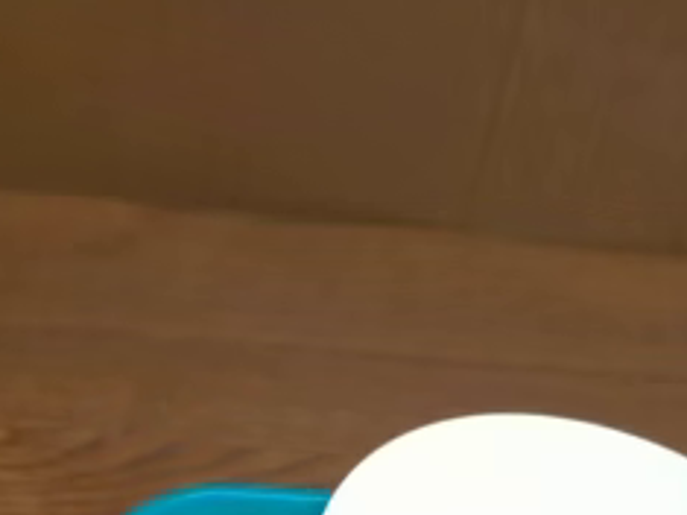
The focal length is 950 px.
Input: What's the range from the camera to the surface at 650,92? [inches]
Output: 24.0
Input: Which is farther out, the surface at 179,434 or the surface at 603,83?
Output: surface at 603,83
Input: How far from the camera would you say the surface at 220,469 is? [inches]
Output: 14.9
